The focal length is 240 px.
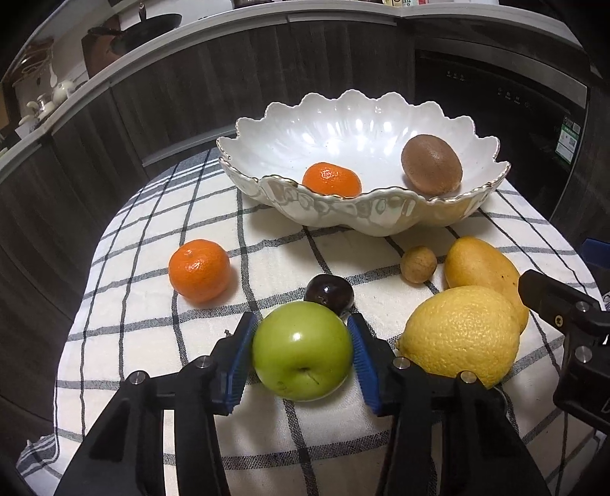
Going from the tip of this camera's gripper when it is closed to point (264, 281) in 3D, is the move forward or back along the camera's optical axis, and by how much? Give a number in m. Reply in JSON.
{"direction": "forward", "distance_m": 0.040}

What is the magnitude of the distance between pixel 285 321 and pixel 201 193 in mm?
241

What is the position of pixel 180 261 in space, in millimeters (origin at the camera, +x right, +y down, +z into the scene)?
(-83, 1, 144)

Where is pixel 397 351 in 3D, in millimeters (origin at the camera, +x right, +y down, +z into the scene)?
(56, 54, 122)

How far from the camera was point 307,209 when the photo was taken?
0.456 ft

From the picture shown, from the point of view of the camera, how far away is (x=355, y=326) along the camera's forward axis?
101 mm

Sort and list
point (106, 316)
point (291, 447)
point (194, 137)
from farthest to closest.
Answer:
point (194, 137) > point (106, 316) > point (291, 447)

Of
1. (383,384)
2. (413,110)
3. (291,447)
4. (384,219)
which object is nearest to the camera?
(383,384)

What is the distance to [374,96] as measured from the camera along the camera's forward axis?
0.640 meters

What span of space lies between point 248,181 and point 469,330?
6.19 inches

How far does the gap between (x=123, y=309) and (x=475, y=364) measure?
25.2 centimetres

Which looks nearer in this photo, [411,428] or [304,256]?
[411,428]

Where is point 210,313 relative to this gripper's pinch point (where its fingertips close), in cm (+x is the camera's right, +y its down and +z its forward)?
(-6.5, 0.4, 2.5)

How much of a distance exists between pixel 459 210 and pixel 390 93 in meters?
0.261

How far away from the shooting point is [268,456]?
9.0 centimetres

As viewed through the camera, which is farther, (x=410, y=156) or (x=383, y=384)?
(x=410, y=156)

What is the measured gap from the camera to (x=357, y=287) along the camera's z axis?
0.516ft

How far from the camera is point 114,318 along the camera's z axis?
15.9cm

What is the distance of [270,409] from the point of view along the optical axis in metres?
0.109

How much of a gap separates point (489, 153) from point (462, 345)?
0.201m

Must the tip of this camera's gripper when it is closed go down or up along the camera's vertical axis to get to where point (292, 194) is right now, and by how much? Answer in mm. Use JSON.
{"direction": "up", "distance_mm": 72}

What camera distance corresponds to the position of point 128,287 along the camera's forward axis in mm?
182

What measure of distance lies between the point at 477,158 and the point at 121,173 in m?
1.005

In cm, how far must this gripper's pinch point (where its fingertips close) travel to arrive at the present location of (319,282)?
2.5

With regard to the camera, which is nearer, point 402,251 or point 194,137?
point 402,251

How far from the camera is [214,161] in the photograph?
332mm

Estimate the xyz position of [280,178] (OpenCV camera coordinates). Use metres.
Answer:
(-0.012, -0.044, 0.121)
